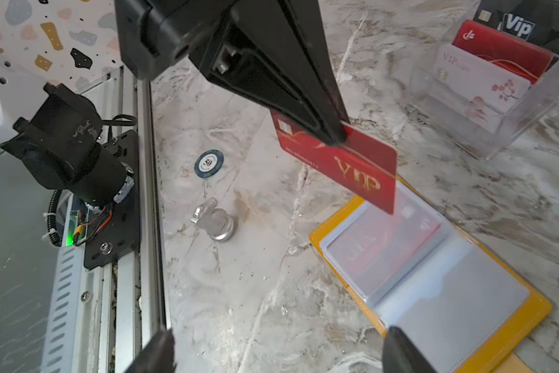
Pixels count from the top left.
If detections are sorted by top-left-origin y in ascending order, which comes first, the black card located at (x=546, y=20) or the red card located at (x=359, y=165)?
(A) the black card (B) the red card
-> (A) the black card
In the camera view, does sliding the red card located at (x=359, y=165) away from the black card located at (x=546, y=20) mean moving it right or left?
(A) right (B) left
-> (B) left
If this were one lens of a stereo pair, which would show the smaller disparity between left and right images: the black card located at (x=546, y=20) or the red card located at (x=359, y=165)?
(A) the red card (B) the black card
-> (B) the black card
